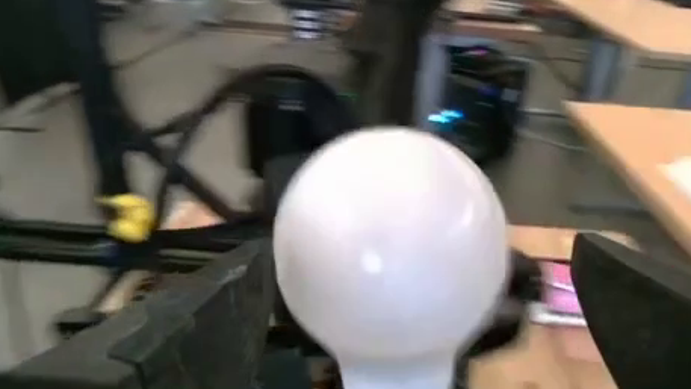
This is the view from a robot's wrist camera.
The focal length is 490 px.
Depth check: is the point at x=136, y=46 in front of the point at x=377, y=362 from the camera's point of view?
No.
Depth check: is the point at x=666, y=55 in front of the point at x=111, y=252 from the camera's point of view?
No.
Depth check: is the point at x=604, y=121 in front of the point at x=546, y=130 from the camera's point of view?
Yes.
